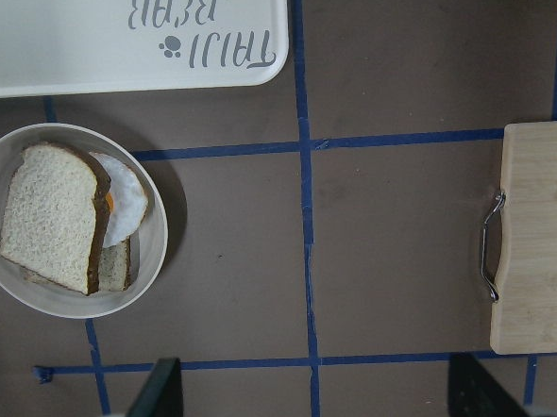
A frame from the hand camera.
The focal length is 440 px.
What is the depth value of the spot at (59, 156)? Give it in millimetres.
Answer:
397 millimetres.
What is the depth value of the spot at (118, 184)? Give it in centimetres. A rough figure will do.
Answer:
42 centimetres.
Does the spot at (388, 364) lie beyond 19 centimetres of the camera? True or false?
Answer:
True.
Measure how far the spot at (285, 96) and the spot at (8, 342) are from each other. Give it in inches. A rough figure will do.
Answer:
16 inches.
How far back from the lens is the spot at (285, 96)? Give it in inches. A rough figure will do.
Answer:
16 inches.
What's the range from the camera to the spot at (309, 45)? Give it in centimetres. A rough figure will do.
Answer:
40 centimetres.
